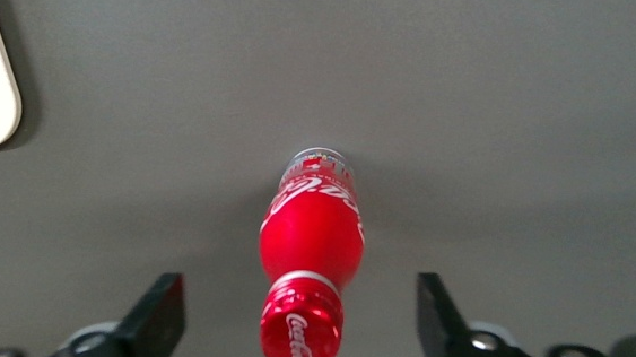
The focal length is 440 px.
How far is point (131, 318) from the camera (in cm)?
11.2
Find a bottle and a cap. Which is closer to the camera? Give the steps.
Bottle: pixel (311, 231), depth ≈ 20.2 cm
Cap: pixel (301, 325), depth ≈ 14.5 cm
Comparison: 14.5 < 20.2
Answer: cap
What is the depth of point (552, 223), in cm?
32.0
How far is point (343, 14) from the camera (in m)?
0.296
